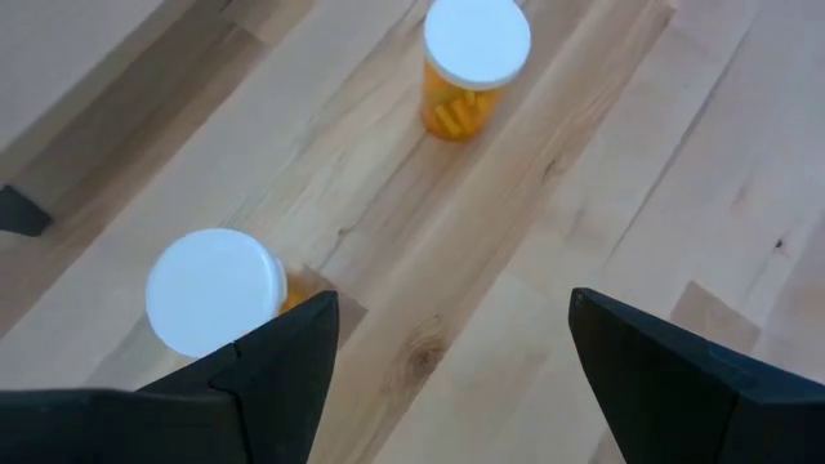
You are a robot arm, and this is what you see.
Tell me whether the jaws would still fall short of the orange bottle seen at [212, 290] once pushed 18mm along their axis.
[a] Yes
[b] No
[a] Yes

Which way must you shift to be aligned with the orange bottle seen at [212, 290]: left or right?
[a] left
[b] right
[a] left

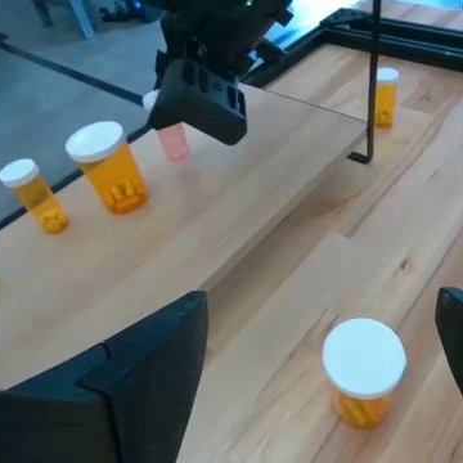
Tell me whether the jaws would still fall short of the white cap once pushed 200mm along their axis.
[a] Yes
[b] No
[b] No

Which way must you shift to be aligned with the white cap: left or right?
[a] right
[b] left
[a] right

